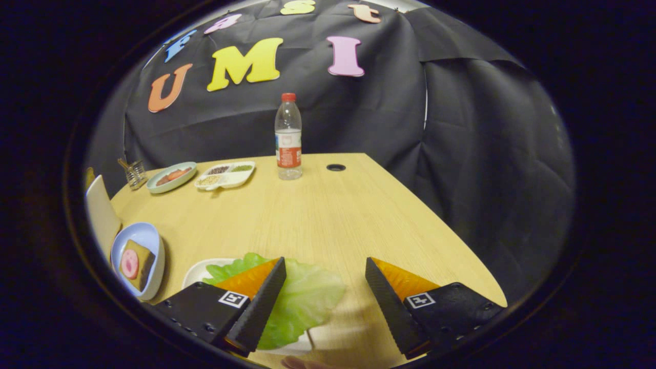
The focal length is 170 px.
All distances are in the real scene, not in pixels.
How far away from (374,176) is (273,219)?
0.30 meters

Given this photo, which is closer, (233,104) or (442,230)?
(442,230)

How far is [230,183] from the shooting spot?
348 mm

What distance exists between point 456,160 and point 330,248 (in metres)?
0.69

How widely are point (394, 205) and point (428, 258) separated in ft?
0.49

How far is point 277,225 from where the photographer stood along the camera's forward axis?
25.0 centimetres

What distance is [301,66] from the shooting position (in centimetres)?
51.8

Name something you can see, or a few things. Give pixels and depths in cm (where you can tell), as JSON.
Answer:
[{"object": "water bottle", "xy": [288, 137]}, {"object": "small glass holder", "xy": [134, 173]}, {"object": "white divided tray", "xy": [226, 175], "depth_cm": 38.5}, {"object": "pale green lettuce leaf", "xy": [305, 300]}, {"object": "light blue plate", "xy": [148, 241]}]

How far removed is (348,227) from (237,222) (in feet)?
0.62

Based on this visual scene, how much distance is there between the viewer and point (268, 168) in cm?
47.0

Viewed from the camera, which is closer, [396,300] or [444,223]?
[396,300]

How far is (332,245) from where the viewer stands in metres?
0.21

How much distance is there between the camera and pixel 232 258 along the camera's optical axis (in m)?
0.17

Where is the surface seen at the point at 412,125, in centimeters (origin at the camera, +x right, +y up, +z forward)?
(40.1, 35.8, 70.8)

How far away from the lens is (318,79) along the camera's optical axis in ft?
1.86

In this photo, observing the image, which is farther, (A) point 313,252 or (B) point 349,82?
(B) point 349,82

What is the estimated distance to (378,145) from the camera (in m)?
0.77

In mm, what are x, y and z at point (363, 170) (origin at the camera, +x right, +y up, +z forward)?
(89, 58, 478)
